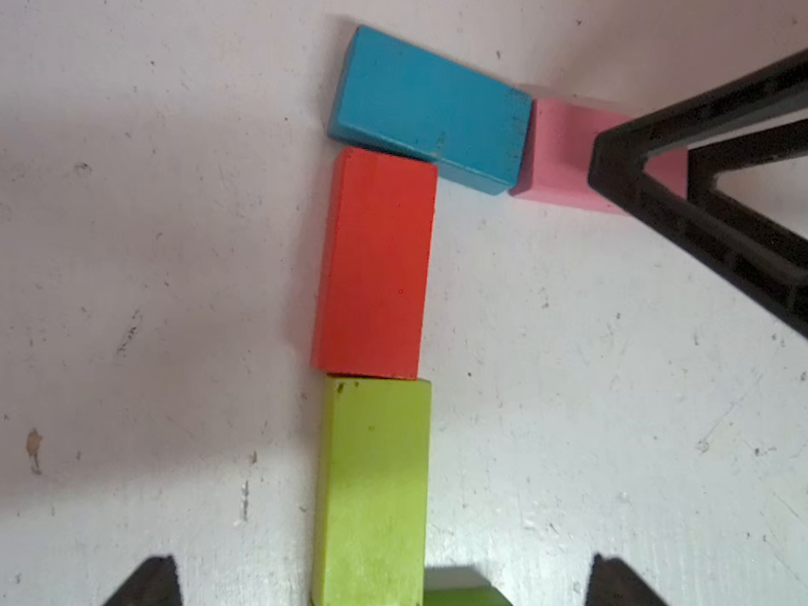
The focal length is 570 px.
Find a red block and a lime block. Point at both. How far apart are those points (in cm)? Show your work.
Red block: pixel (371, 260), depth ≈ 16.0 cm
Lime block: pixel (371, 496), depth ≈ 15.6 cm
Difference in the image plane ≈ 6.0 cm
Depth difference = 16.0 − 15.6 = 0.4 cm
Total distance = √(difference in the image plane² + depth difference²) = √(6.0² + 0.4²) = 6.0 cm
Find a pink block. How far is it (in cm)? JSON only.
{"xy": [563, 156], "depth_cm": 17.9}
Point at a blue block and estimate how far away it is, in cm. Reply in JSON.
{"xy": [429, 109], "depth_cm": 16.8}
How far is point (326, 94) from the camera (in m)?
0.173
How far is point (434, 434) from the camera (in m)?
0.176
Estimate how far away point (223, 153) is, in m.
0.163
